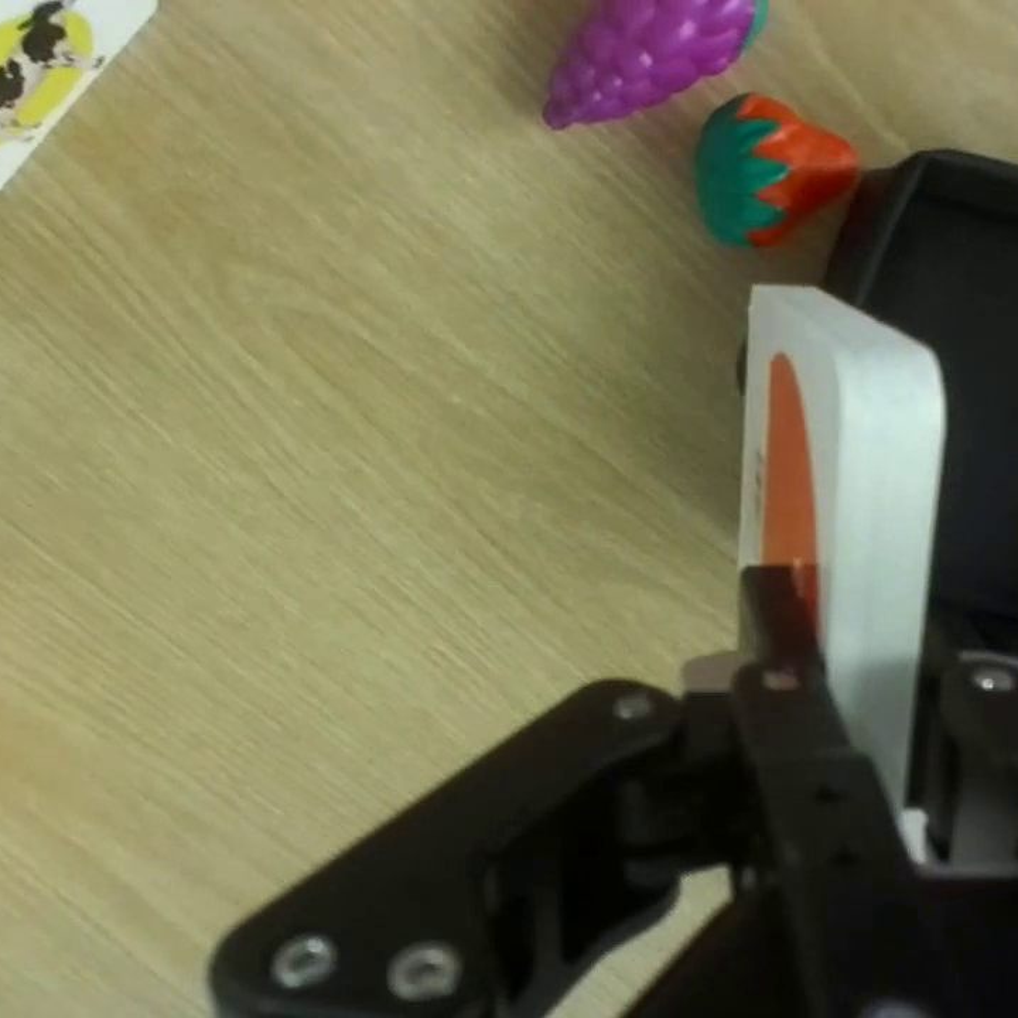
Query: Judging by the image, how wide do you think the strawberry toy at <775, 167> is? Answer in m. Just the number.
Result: 0.040
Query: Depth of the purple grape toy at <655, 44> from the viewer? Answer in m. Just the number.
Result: 0.296
